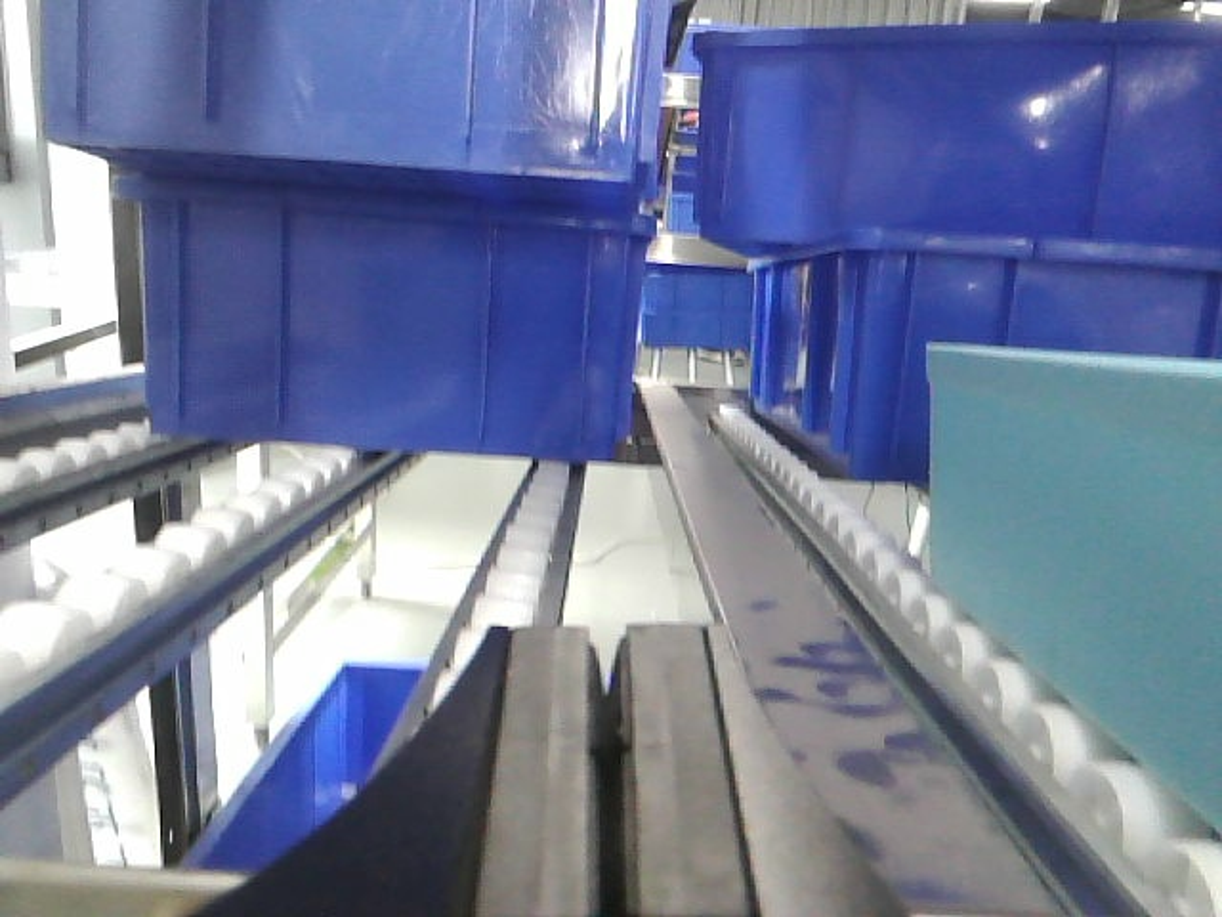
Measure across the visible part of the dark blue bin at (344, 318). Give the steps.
True size ≈ 31.8 cm
Edge pixels: (145, 305), (633, 338)
Size in the image = sqrt((633 - 145)^2 + (338 - 305)^2) = 489 px
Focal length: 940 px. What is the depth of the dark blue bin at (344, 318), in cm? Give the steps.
Depth = focal length * true size / size in the image = 940 * 31.8 / 489 = 61.1 cm
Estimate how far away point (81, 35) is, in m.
0.526
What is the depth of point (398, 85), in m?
0.505
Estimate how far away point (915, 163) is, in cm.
73.3
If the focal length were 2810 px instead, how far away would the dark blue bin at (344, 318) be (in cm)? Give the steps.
Depth = focal length * true size / size in the image = 2810 * 31.8 / 489 = 182.7 cm
